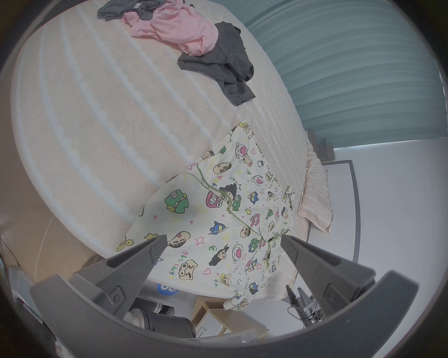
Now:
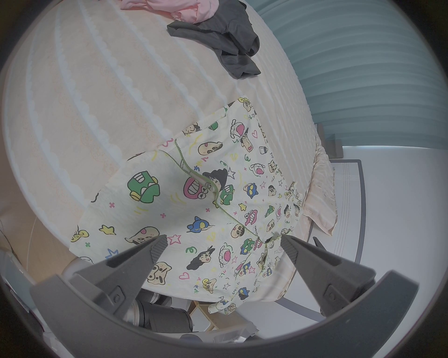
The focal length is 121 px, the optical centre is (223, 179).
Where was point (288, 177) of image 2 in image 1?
[283, 184]
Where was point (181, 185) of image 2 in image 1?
[204, 198]
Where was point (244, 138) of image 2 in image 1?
[245, 156]
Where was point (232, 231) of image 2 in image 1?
[241, 232]
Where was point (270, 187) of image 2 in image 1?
[269, 192]
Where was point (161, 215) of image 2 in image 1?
[190, 222]
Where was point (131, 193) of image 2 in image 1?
[168, 206]
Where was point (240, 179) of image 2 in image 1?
[245, 189]
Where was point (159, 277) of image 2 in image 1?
[188, 274]
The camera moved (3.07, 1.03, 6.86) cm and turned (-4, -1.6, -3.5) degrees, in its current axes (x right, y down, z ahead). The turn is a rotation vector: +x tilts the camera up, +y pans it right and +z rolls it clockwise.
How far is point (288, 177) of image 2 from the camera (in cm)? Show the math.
Same point in image 1: (283, 184)
Lens distortion: too large to triangulate
Depth by eye ≈ 46.2 cm
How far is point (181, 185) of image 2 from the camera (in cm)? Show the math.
Same point in image 1: (204, 198)
Lens distortion: small
With the camera's turn undone = (204, 198) rotated by (4, 1.6, 3.5) degrees = (207, 188)
Shift in x = 207 − 181 = 26 px
Pixels from centre = 207 − 223 = -16 px
Depth = (focal length × move right − pixels from centre × move ahead) / shift = (121 × 3.07 − (-16) × 6.86) / 26 = (371.47 − (-109.76)) / 26 = 481.23 / 26 = 18.5 cm
